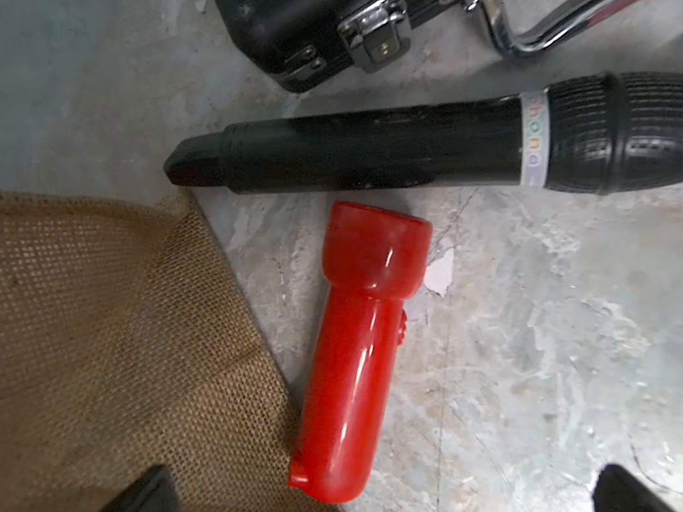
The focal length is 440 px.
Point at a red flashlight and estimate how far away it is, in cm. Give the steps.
Position in the image: (374, 241)
Endpoints: (325, 502), (384, 210)
Apparent size = √((384 - 325)² + (502 - 210)²) = 298 px
Actual size ≈ 12.1 cm
Distance from the camera = focal length · actual size / apparent size = 440 · 12.1 / 298 = 17.9 cm
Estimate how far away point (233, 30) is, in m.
0.169
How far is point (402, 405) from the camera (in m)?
0.215
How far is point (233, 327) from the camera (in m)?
0.208
